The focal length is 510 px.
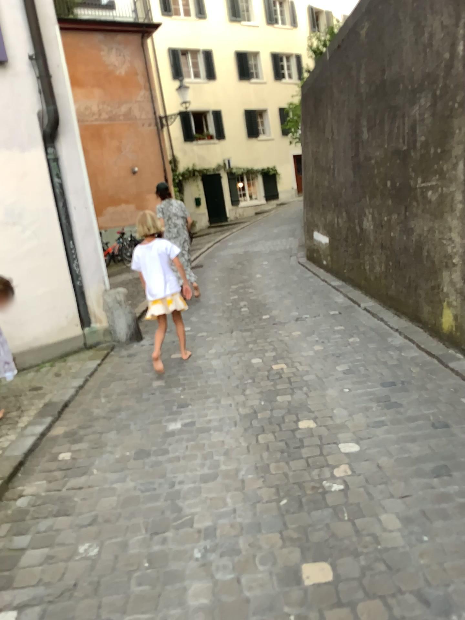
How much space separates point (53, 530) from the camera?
7.41ft

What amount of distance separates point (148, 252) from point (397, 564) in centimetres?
300

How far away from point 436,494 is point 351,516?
1.29ft

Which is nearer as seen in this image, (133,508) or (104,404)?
(133,508)

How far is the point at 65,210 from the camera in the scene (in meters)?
4.85

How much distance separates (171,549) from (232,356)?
7.48ft

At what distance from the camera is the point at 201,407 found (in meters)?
3.35

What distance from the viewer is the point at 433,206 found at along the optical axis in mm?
3920

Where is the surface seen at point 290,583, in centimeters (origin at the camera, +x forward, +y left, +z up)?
(182, -20, -99)

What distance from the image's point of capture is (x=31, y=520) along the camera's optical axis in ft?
7.70

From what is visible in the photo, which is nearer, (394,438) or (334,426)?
(394,438)

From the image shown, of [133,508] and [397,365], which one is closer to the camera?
[133,508]

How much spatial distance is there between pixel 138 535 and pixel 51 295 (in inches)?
119

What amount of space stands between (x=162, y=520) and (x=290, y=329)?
2.76 m

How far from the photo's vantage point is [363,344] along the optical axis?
13.7 feet

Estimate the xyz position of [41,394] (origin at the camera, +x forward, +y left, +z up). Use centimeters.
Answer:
(380, 144, -65)

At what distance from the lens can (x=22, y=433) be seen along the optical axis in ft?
10.4

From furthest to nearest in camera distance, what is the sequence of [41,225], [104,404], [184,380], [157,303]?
[41,225] > [157,303] > [184,380] > [104,404]

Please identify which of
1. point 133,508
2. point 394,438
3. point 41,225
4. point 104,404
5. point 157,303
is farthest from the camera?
point 41,225

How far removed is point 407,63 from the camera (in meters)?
4.20

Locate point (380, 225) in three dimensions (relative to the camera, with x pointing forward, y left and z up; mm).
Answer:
(4992, -1442, 815)

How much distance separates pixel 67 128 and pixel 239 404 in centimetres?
320

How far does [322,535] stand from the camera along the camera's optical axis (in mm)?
2037
